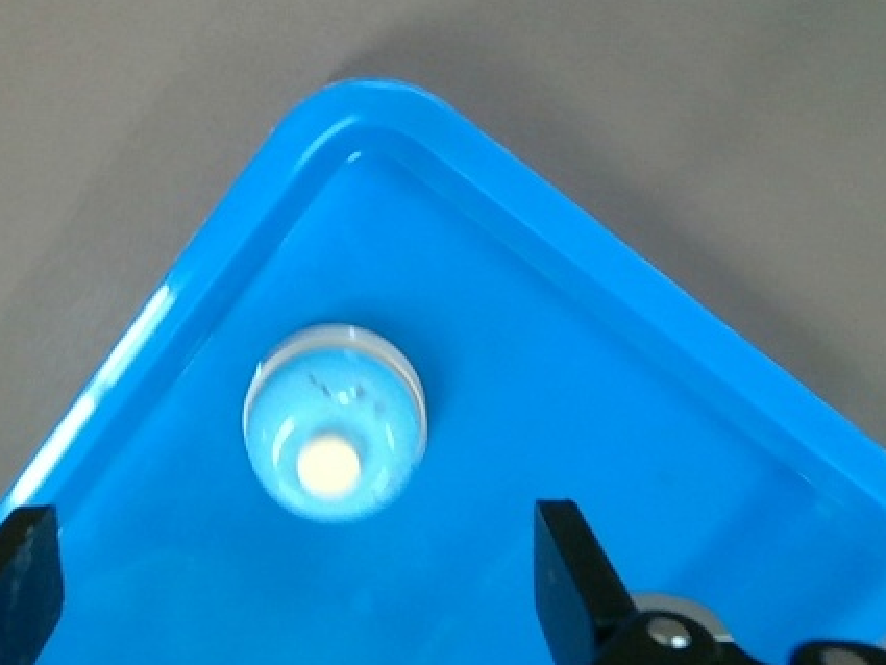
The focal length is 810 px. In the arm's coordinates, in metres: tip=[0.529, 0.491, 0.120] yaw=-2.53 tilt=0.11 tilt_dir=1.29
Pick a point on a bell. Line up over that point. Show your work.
Bell: pixel (338, 426)
Where the gripper would land: (338, 353)
Offset right in the picture ≈ 0.001 m
Offset up in the picture ≈ -0.019 m
Picture right, in the arm's axes = (cos(yaw), sin(yaw)) = (cos(-2.53), sin(-2.53)) = (-0.819, -0.574)
Picture up, in the arm's axes = (-sin(yaw), cos(yaw)) = (0.574, -0.819)
Move = offset right × picture right + offset up × picture up = 0.001 × (-0.819, -0.574) + (-0.019) × (0.574, -0.819) = (-0.012, 0.015) m
New position = tip + move = (0.529, 0.491) + (-0.012, 0.015) = (0.517, 0.506) m
Distance to move = √((-0.012)² + 0.015²) = 0.019 m
Lined up already (within 0.02 m)? 0.019 < 0.02, so yes
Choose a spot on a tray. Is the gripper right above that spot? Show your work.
Tray: pixel (616, 263)
Where the gripper would land: (338, 353)
Offset right in the picture ≈ 0.087 m
Offset up in the picture ≈ 0.030 m
Picture right, in the arm's axes = (cos(yaw), sin(yaw)) = (cos(-2.53), sin(-2.53)) = (-0.819, -0.574)
Picture up, in the arm's axes = (-sin(yaw), cos(yaw)) = (0.574, -0.819)
Move = offset right × picture right + offset up × picture up = 0.087 × (-0.819, -0.574) + 0.030 × (0.574, -0.819) = (-0.054, -0.075) m
New position = tip + move = (0.529, 0.491) + (-0.054, -0.075) = (0.475, 0.416) m
Distance to move = √((-0.054)² + (-0.075)²) = 0.092 m
Lined up (within 0.02 m)? 0.092 ≥ 0.02, so no
